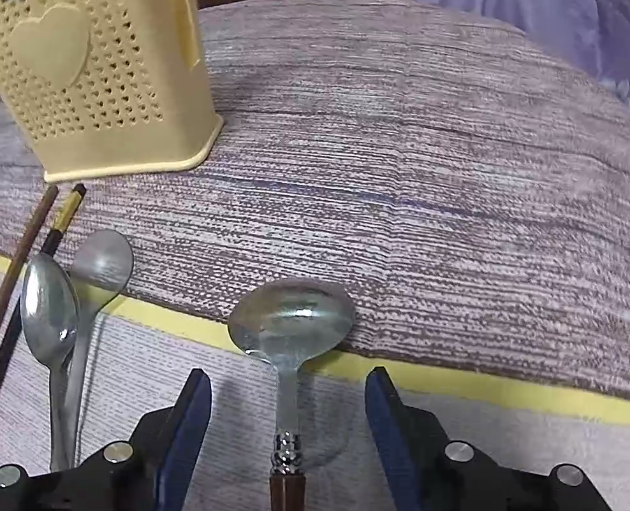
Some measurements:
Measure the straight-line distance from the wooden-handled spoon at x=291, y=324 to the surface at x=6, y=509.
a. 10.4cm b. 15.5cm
a
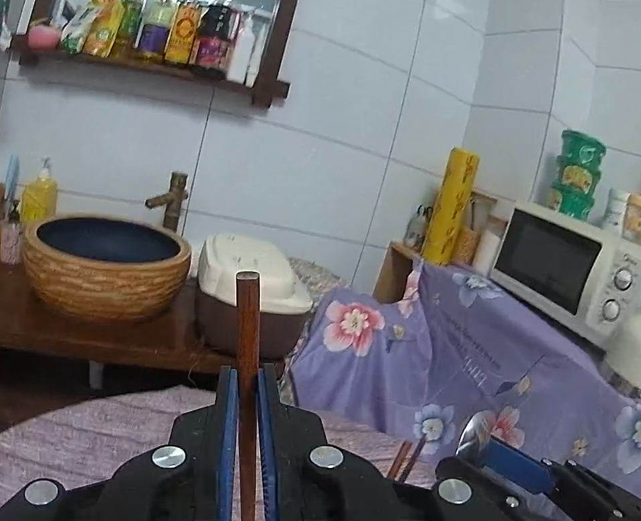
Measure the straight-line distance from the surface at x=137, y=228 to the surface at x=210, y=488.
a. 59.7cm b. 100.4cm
b
